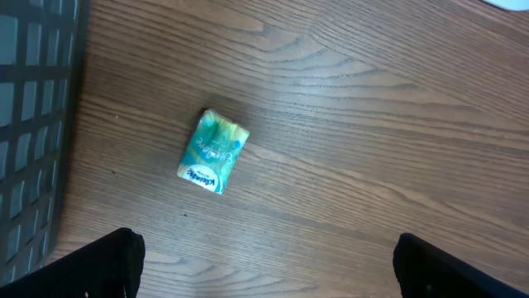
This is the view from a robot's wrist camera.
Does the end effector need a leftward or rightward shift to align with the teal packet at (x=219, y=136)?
Left
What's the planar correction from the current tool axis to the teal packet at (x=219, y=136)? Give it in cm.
Left by 4.5 cm; down by 3.3 cm
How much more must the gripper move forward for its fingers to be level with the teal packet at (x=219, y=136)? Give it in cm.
17.1 cm
